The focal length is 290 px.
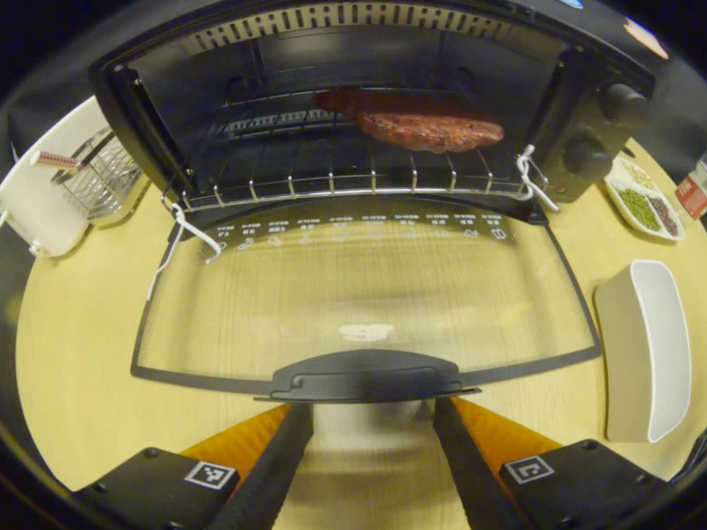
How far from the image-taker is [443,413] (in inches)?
4.69

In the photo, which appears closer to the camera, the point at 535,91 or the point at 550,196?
the point at 535,91

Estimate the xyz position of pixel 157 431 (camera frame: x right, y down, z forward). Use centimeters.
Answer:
(-14.3, 13.2, 12.8)

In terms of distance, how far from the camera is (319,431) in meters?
0.134

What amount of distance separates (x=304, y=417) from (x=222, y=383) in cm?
6.2

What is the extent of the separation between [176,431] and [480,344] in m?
0.214

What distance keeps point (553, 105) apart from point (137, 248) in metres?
0.365

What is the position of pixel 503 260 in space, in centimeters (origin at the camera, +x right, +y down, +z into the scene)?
(10.9, -0.5, 18.4)

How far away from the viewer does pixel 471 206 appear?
18.8 centimetres

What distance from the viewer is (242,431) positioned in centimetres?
9.6

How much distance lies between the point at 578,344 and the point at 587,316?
2.9 cm

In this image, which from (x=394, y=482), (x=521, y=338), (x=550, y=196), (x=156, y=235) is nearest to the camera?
(x=394, y=482)

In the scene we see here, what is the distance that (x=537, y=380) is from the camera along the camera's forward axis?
135 millimetres

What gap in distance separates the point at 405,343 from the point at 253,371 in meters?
0.095

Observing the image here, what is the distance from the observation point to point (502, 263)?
18.3 cm

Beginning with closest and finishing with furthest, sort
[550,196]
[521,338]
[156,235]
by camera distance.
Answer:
1. [521,338]
2. [550,196]
3. [156,235]

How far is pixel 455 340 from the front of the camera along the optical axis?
0.157m

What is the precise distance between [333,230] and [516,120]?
0.167m

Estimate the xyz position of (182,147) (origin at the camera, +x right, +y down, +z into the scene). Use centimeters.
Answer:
(-12.7, -10.1, 16.3)

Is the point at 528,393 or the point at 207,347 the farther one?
the point at 207,347

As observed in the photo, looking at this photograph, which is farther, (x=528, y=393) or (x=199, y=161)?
(x=199, y=161)

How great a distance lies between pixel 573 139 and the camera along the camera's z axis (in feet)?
0.408

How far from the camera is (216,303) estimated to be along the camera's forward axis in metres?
0.181
